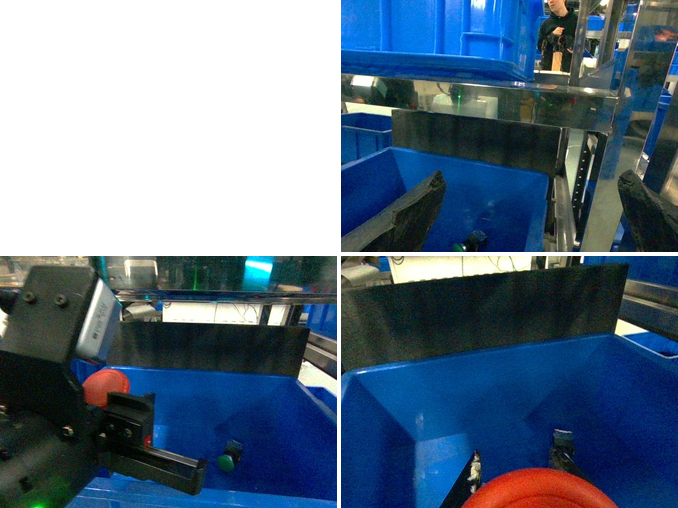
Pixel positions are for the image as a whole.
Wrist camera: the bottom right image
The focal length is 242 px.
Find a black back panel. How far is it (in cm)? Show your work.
Pixel: (472, 312)
Edge pixels: (468, 276), (476, 349)
Span in the image = sqrt((476 - 468)^2 + (349 - 276)^2) = 73 px
Physical span: about 10.9 cm
Depth = focal length * physical span / span in the image = 242 * 10.9 / 73 = 36.1 cm
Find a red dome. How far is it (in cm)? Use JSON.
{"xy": [543, 505], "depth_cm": 6.6}
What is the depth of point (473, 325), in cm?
38.3
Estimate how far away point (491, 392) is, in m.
0.442
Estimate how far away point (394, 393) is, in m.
0.391
